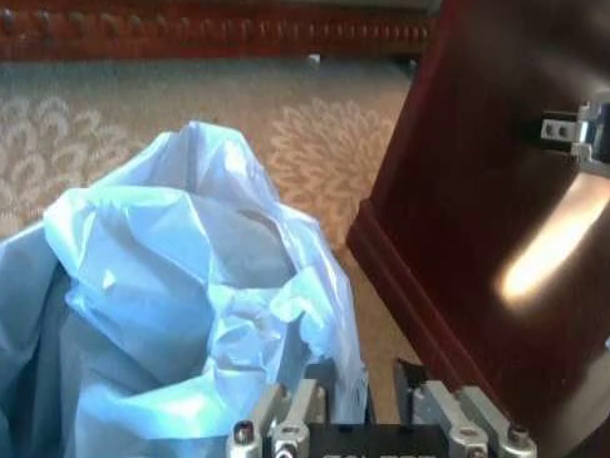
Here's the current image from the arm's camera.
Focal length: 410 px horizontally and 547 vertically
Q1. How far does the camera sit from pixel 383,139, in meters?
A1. 0.953 meters.

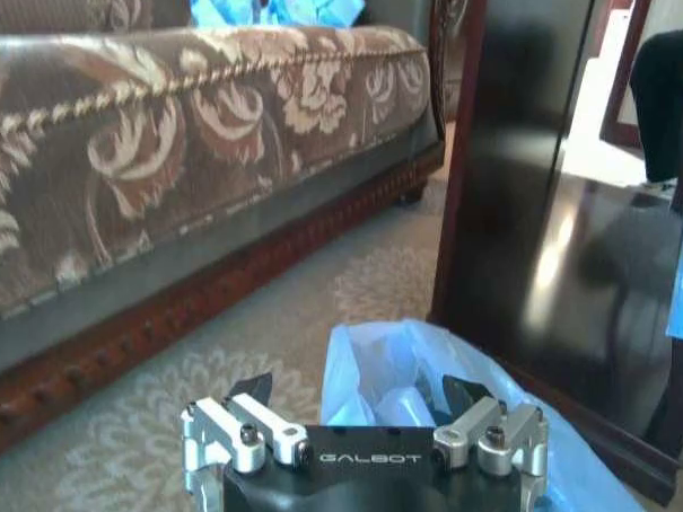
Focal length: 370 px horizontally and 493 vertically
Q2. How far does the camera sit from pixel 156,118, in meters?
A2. 0.517 meters.

